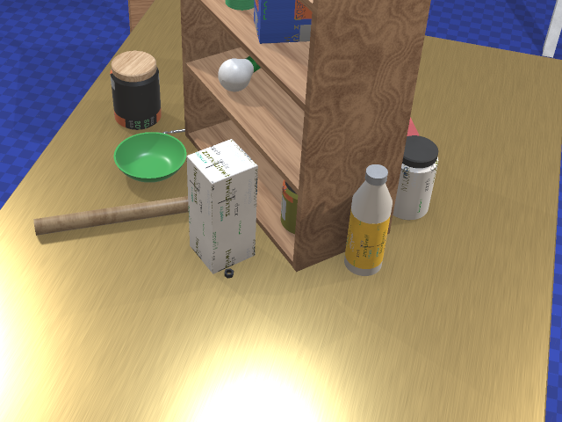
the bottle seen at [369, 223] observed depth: 4 ft
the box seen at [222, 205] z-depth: 4 ft
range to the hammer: 4 ft
